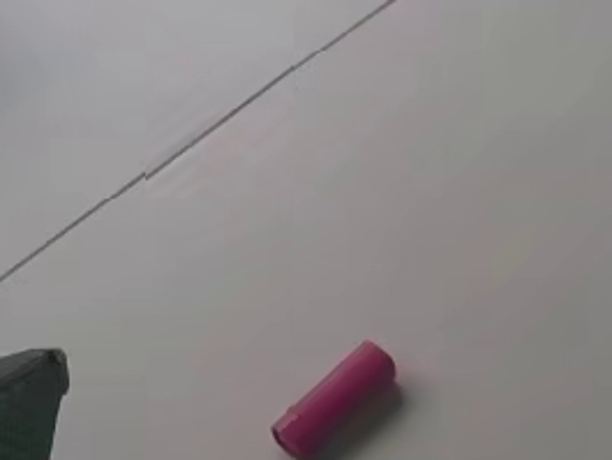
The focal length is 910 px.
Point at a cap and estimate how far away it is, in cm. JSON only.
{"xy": [333, 401], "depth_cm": 21.0}
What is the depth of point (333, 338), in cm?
22.7
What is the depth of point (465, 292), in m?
0.23
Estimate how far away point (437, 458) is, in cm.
20.4
